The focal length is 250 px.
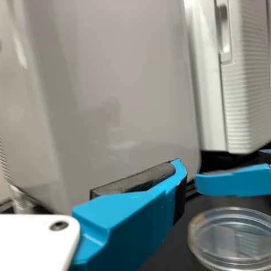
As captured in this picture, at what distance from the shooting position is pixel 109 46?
1.074 ft

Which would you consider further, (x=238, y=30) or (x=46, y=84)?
(x=238, y=30)

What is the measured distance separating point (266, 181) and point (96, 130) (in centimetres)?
21.5

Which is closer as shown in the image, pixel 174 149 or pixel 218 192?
pixel 218 192

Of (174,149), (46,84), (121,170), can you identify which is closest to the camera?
(46,84)

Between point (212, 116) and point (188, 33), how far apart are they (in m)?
0.162

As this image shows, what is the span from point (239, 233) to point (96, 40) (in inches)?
10.94

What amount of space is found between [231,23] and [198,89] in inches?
4.98

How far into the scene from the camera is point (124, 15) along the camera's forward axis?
34.2 cm

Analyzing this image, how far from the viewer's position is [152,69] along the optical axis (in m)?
0.385

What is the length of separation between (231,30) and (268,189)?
0.925 ft

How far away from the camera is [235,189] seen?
31.7 centimetres

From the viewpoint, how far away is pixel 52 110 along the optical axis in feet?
0.915

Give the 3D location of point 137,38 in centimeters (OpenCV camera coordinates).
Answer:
(0.3, -13.7, 36.0)

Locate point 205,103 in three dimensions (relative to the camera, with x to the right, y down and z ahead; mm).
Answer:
(137, -62, 489)

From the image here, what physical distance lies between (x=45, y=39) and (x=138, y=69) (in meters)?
0.136

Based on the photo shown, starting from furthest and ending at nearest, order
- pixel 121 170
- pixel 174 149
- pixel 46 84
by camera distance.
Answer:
pixel 174 149 → pixel 121 170 → pixel 46 84

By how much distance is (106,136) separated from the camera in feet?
1.077

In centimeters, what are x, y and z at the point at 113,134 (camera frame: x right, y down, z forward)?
(-2.9, -0.1, 33.7)

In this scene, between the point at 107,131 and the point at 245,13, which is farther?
the point at 245,13

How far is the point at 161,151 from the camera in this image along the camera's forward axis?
1.342ft

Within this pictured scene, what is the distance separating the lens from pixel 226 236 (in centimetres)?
27.6

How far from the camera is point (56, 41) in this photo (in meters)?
0.280
